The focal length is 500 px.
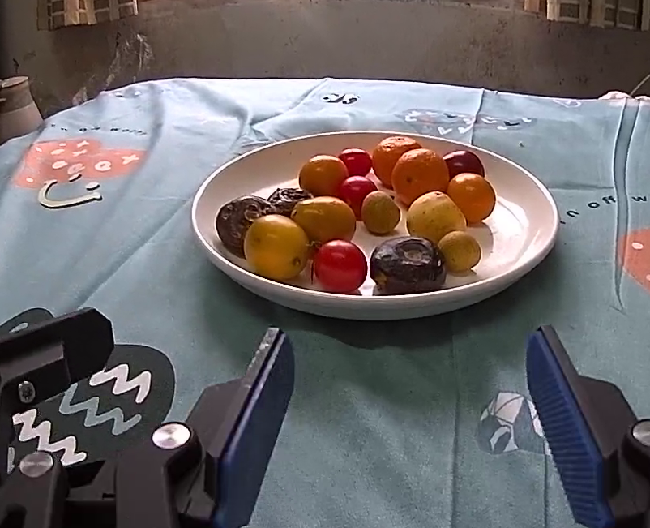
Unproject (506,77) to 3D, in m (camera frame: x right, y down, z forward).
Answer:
(0.425, -0.443, 1.068)

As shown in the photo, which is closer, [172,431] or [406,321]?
[172,431]

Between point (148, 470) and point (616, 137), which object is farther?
point (616, 137)

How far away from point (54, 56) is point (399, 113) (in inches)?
51.64

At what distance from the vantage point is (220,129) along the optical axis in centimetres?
53.5

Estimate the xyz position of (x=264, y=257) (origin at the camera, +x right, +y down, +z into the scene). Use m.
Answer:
(-0.035, -0.003, 0.291)

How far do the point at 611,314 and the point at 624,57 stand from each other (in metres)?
1.016

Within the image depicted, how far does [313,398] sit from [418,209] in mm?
148

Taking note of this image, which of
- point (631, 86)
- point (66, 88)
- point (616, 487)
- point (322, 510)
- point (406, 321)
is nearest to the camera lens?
point (616, 487)

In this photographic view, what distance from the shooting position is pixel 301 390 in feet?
0.784

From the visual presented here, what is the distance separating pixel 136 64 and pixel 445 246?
1.184 metres

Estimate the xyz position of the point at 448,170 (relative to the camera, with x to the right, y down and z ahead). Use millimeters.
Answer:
(96, -73, 376)

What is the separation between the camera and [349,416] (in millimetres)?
222

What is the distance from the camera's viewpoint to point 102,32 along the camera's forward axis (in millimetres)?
1247

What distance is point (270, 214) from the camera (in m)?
0.303

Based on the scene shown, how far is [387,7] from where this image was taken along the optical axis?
41.44 inches

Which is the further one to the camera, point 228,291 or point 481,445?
point 228,291

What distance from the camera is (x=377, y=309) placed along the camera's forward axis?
0.801ft

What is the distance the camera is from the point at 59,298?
11.91 inches

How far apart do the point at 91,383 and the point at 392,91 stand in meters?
0.560

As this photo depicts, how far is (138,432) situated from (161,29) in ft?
4.165

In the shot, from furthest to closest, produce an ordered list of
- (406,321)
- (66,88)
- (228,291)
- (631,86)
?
(66,88) > (631,86) > (228,291) > (406,321)

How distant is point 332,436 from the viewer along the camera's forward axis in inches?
8.41
